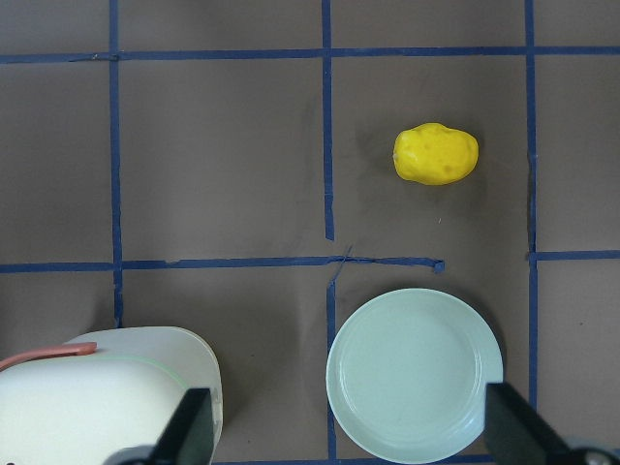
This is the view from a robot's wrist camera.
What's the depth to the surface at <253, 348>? 52.1 cm
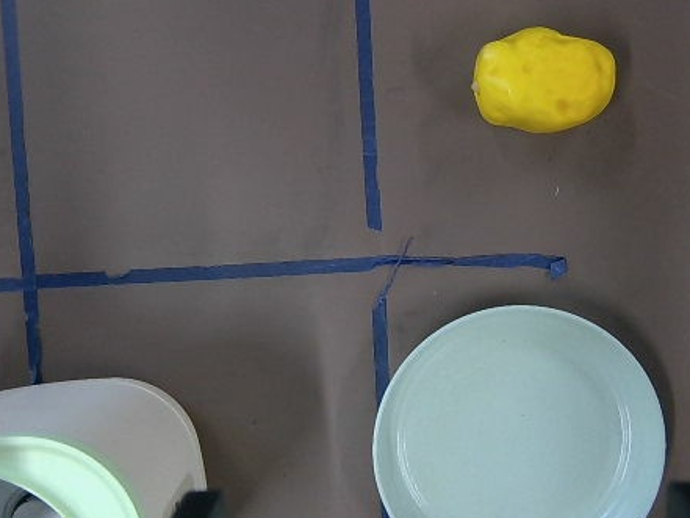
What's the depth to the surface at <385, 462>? 50.3 cm
